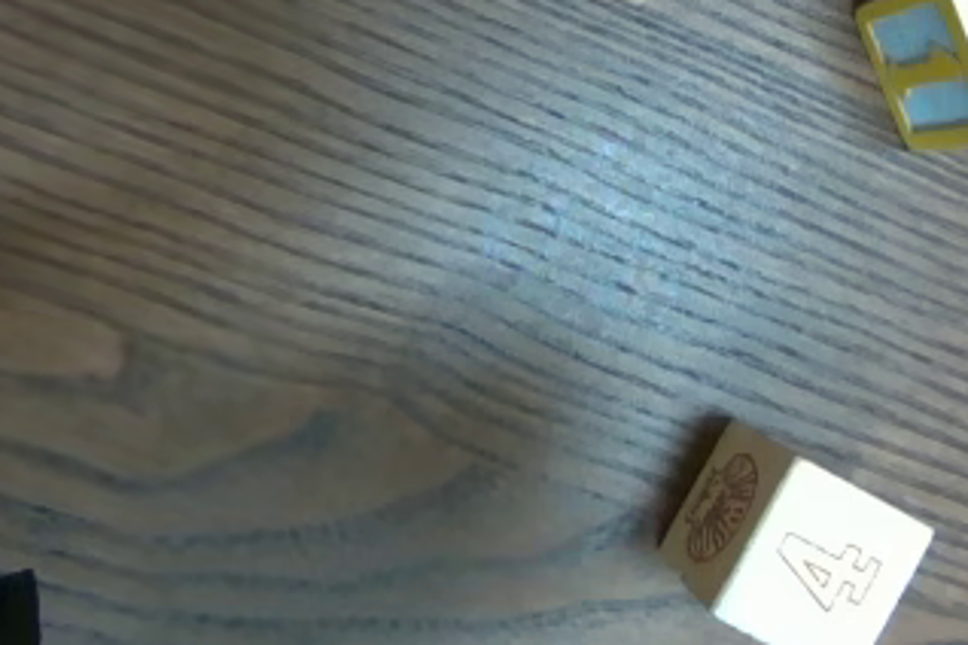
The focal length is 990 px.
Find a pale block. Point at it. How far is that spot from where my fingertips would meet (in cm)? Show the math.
Where the fingertips would meet: pixel (476, 623), depth ≈ 9.5 cm
Pale block: pixel (792, 549), depth ≈ 16.2 cm
Ahead = object depth - fingertip depth = 16.2 - 9.5 = 6.7 cm
Right of the fingertips ≈ 5.1 cm
Down from the fingertips ≈ 1.2 cm
Straight-line distance = sqrt(ahead^2 + right^2 + down^2) = sqrt(6.7^2 + 5.1^2 + 1.2^2) = 8.5 cm
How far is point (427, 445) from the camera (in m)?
0.183
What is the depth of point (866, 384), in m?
0.195
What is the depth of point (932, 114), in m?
0.178
